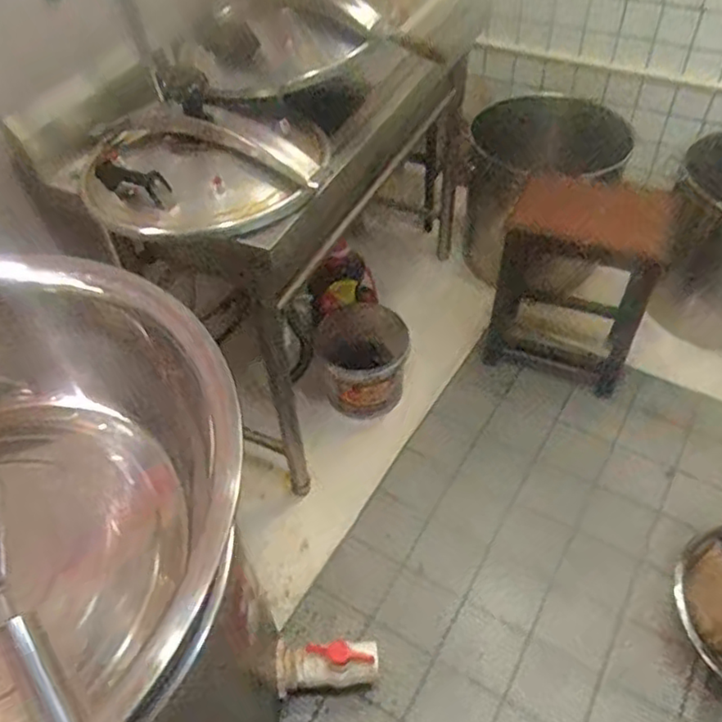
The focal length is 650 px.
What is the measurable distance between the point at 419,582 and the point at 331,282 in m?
0.83

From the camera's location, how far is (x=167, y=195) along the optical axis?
41.31 inches

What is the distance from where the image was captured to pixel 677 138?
211.5 cm

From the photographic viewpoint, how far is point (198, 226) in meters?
1.02

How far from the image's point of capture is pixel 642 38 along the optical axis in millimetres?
1965

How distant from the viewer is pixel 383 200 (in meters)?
2.23

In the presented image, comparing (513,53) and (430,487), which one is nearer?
(430,487)

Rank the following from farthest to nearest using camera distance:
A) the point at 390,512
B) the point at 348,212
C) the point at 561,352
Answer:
1. the point at 561,352
2. the point at 390,512
3. the point at 348,212

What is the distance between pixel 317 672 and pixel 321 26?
1.18 m

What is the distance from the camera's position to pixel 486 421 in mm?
1792

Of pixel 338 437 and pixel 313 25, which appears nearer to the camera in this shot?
pixel 313 25

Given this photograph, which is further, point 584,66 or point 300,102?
point 584,66

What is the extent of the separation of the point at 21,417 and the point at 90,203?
13.98 inches

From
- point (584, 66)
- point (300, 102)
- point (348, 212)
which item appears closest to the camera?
point (300, 102)

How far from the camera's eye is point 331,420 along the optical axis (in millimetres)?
1754

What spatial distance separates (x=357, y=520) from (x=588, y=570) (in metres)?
0.55

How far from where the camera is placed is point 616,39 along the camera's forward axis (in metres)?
1.99

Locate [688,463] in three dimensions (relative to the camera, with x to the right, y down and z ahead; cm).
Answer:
(84.8, 26.6, 168.2)

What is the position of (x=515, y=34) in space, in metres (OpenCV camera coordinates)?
(0.498, -1.052, 2.096)

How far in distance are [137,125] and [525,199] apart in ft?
3.23

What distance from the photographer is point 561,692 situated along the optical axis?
4.265 feet

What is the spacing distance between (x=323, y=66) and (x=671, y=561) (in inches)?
49.04

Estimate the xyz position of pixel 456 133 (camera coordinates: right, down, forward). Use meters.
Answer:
(0.297, -0.708, 2.025)
